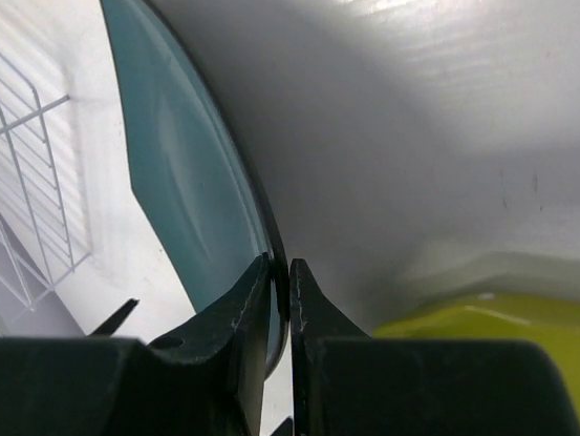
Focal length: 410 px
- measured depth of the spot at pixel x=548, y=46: 11.5 cm.
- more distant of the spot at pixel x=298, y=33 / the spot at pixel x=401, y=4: The spot at pixel x=298, y=33.
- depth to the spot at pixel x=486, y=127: 13.7 cm.
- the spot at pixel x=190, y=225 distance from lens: 23.5 cm.
